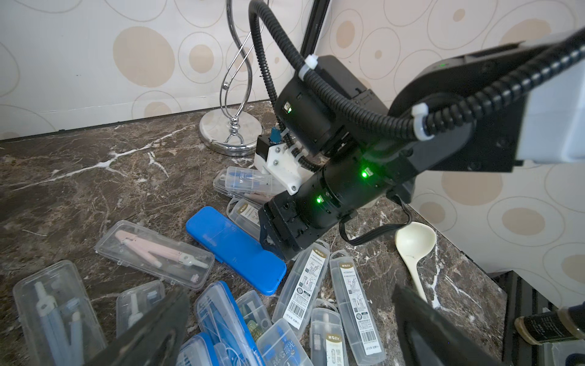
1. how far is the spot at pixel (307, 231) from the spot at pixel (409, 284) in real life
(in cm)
Around 25.1 centimeters.
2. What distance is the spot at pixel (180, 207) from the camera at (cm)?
Estimated at 32.9 centimeters.
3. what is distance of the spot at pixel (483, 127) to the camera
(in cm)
Looks like 10.9 centimeters.
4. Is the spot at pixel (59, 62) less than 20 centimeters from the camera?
No.
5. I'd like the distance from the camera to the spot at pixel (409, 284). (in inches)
It's roughly 14.0 inches from the lens.
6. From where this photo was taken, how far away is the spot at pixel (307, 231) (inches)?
Roughly 9.2 inches from the viewpoint.
